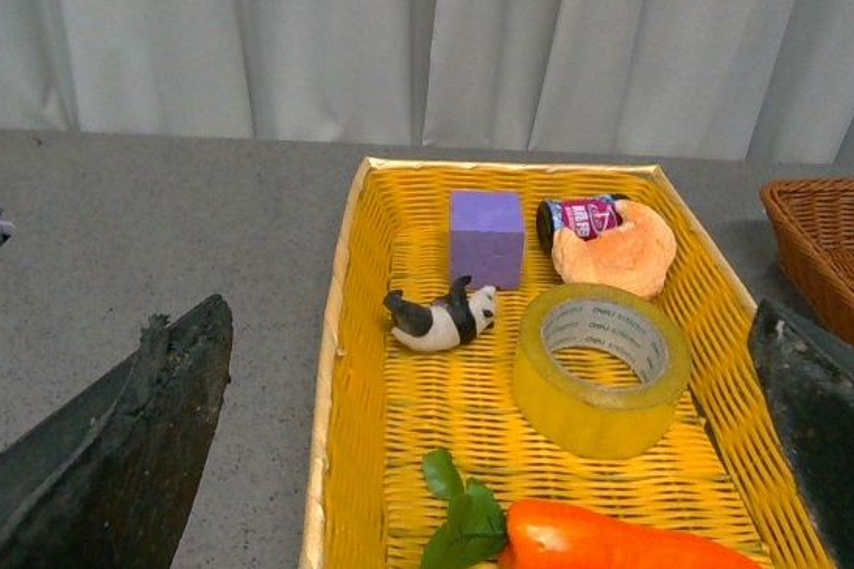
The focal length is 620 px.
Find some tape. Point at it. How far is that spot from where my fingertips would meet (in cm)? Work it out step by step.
Where the fingertips would meet: at (491, 317), depth ≈ 10.2 cm
Tape: at (600, 421), depth ≈ 36.1 cm
Forward = object depth - fingertip depth = 36.1 - 10.2 = 25.9 cm
Right of the fingertips ≈ 9.0 cm
Down from the fingertips ≈ 10.8 cm
Total distance = √(forward² + right² + down²) = √(25.9² + 9.0² + 10.8²) = 29.5 cm
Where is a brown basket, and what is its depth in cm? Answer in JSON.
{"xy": [853, 234], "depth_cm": 57.0}
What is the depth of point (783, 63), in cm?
69.3
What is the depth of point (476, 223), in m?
0.480
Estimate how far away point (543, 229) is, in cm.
54.3
